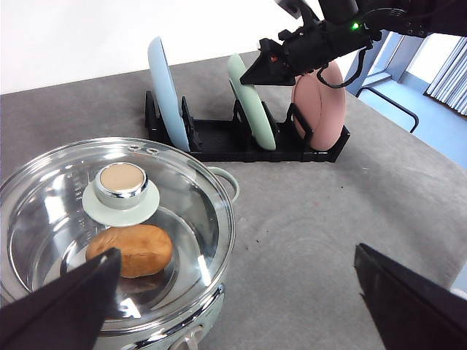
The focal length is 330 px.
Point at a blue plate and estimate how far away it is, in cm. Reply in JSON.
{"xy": [163, 83], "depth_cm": 51.0}
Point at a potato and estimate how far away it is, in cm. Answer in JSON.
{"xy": [144, 246], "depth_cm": 37.3}
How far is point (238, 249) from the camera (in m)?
0.519
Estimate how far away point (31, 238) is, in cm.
36.2
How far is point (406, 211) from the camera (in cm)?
68.3
